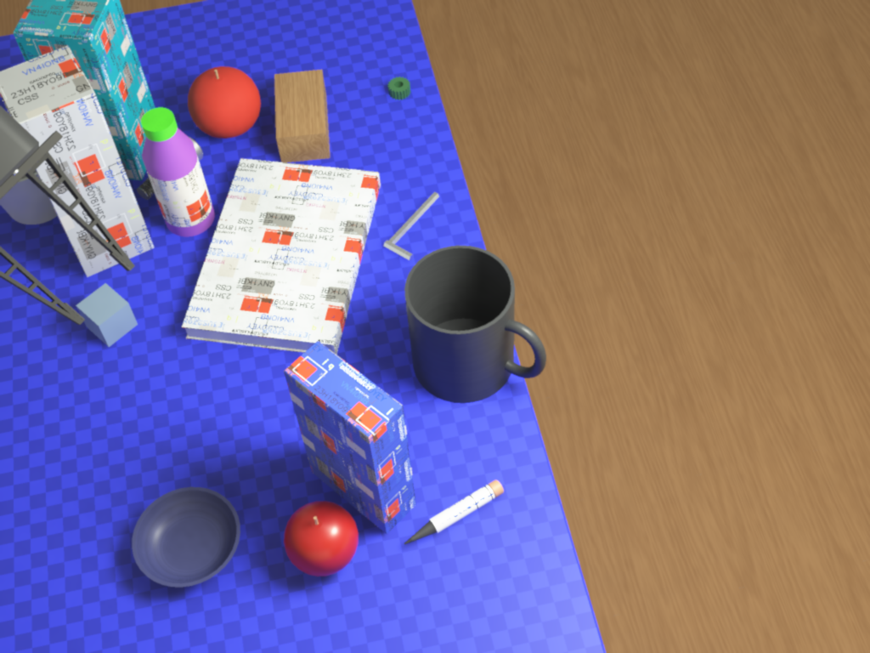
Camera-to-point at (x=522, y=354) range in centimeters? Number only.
201.7
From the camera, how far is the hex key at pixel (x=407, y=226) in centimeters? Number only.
118.0
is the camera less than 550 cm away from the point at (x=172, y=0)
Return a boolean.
true
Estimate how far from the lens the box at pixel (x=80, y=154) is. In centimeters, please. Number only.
105.5
